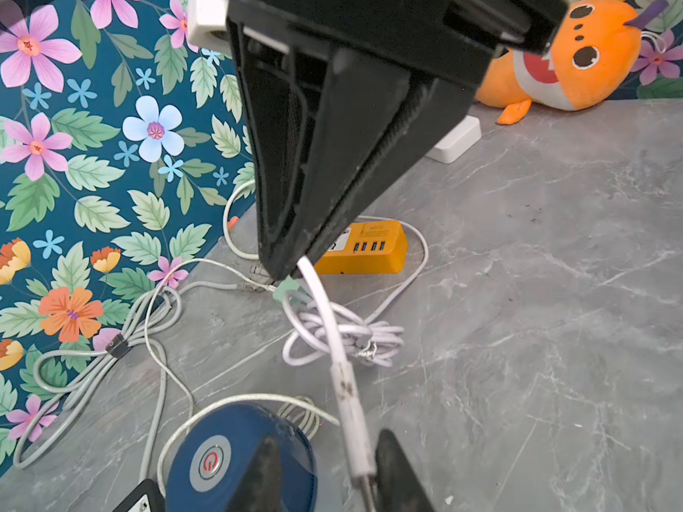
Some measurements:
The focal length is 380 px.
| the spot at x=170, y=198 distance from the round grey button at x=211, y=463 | 44 cm |
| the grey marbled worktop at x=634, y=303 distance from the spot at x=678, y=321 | 3 cm |
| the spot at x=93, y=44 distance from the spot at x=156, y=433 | 45 cm |
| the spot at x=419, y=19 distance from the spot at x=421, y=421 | 29 cm |
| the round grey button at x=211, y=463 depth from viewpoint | 24 cm |
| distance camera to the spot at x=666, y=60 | 46 cm |
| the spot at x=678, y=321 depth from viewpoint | 29 cm |
